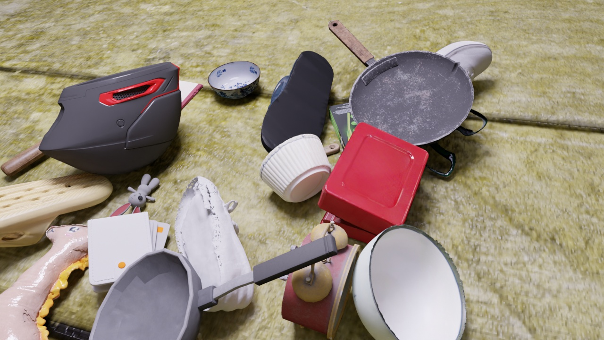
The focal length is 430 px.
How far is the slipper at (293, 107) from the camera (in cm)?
83.8
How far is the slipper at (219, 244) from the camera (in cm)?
63.7
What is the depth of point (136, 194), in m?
0.720
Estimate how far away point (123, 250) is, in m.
0.624
